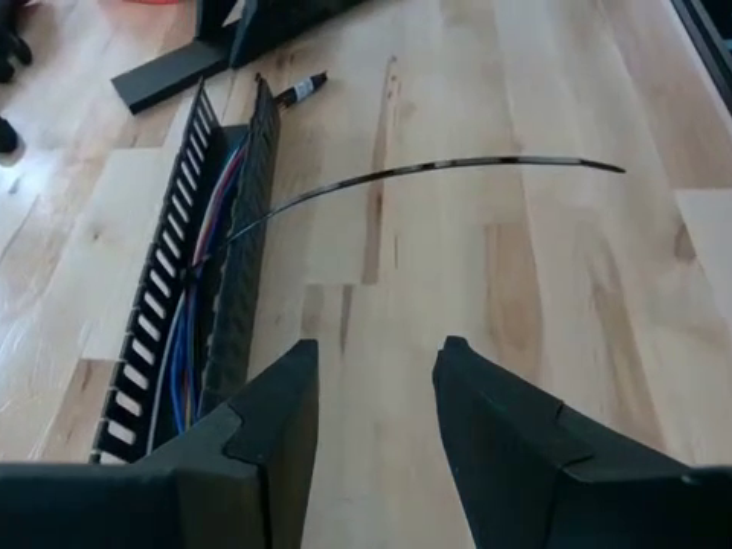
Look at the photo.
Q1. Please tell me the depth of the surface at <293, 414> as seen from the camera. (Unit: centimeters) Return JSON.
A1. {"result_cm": 7.2}

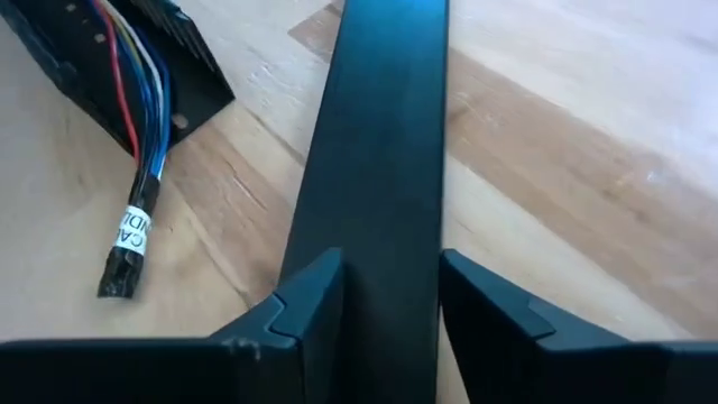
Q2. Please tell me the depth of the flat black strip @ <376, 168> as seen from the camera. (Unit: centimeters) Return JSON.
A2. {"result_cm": 13.1}

